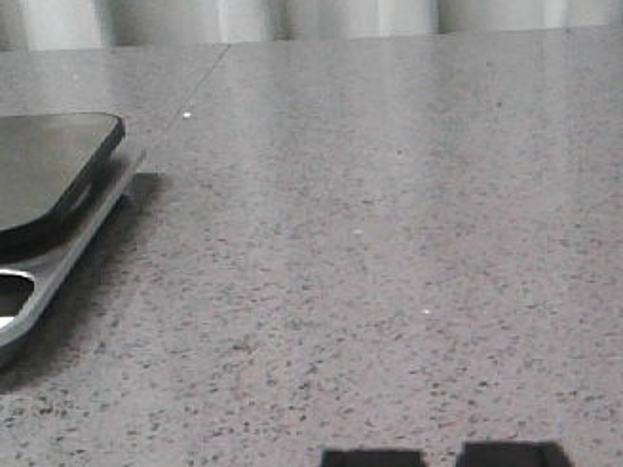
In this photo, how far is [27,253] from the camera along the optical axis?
0.365 meters

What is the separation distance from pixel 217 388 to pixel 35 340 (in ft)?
0.265

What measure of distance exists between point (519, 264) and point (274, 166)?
0.175m

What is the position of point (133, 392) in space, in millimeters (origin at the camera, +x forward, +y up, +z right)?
(313, -52, -57)

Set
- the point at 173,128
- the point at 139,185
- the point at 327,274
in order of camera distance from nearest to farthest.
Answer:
1. the point at 327,274
2. the point at 139,185
3. the point at 173,128

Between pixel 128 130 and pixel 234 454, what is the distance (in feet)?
1.130

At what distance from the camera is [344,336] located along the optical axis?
332mm

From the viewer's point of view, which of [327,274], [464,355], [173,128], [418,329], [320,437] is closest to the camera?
[320,437]

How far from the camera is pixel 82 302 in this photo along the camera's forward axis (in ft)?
1.232

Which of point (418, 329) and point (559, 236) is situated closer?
point (418, 329)

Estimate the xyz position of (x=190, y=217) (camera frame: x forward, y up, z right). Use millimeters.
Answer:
(447, 7, -56)

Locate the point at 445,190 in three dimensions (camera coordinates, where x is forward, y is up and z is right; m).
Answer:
(0.453, 0.021, 0.065)

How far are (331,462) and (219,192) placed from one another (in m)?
0.380

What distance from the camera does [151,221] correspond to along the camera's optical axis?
0.448m

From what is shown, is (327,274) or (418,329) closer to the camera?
(418,329)

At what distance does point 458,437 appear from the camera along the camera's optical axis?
273 millimetres

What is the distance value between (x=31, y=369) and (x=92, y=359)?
0.065 ft

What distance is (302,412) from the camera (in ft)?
0.957

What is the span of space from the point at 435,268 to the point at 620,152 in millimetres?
164

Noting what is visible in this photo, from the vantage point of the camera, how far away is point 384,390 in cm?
29.9

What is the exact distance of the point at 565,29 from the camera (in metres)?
0.755

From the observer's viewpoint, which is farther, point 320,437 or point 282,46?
point 282,46

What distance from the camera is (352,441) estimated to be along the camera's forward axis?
0.905ft
